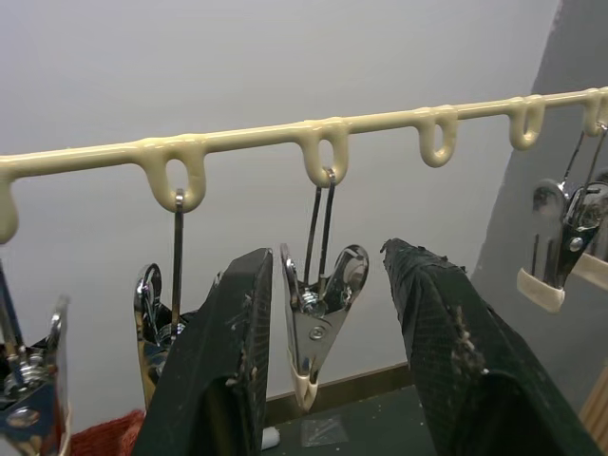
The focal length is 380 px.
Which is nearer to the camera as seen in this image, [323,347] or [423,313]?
[423,313]

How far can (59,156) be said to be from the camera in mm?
115

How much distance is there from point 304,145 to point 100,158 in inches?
2.82

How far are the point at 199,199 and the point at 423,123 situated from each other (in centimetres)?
9.6

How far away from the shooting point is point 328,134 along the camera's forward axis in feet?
0.48

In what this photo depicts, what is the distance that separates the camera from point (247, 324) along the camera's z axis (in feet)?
0.22

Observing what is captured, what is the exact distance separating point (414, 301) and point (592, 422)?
0.56 meters

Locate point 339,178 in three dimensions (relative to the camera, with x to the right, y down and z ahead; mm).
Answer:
(16, -19, 157)

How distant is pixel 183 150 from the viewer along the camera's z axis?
0.13 meters

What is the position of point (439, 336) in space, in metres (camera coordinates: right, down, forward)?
(0.026, 0.021, 0.070)

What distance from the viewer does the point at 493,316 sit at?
0.07 metres

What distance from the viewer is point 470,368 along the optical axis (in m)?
0.06

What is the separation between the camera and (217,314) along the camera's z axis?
0.228 ft

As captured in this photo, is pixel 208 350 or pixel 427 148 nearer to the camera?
pixel 208 350

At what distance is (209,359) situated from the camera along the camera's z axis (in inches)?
2.42
